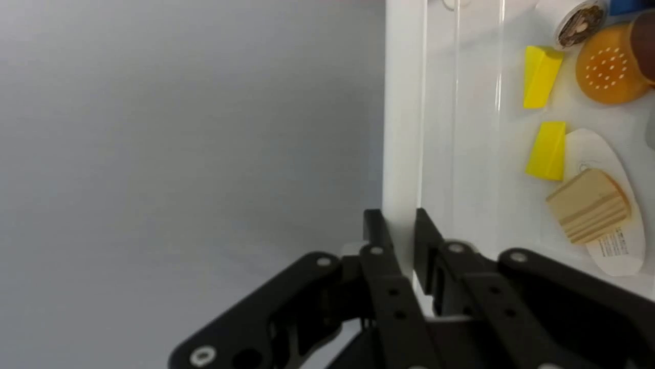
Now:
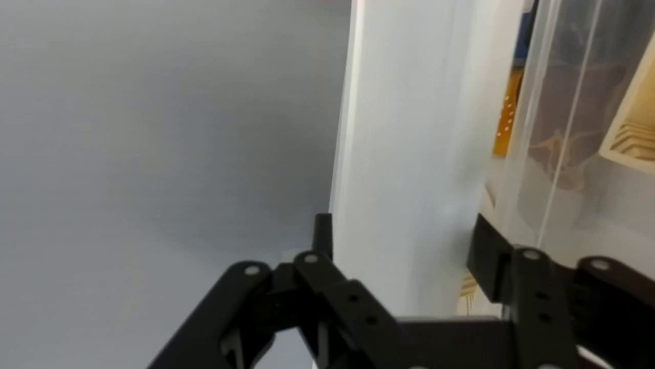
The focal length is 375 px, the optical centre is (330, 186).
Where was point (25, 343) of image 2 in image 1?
hidden
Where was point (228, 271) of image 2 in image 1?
on the gripper
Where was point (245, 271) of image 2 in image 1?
on the gripper
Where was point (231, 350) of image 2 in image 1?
on the gripper
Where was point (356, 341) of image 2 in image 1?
on the gripper
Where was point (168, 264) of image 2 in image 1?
hidden
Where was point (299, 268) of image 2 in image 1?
on the gripper
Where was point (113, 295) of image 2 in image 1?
hidden
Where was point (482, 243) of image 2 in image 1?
on the gripper
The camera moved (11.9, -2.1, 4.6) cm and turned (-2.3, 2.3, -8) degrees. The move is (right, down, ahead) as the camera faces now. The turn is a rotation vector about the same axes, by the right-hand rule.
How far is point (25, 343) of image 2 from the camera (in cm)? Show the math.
In image 1: hidden, so can't triangulate
Depth ≈ 43.8 cm
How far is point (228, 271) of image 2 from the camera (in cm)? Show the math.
In image 1: it moves with the camera, so can't triangulate
Depth ≈ 11.3 cm
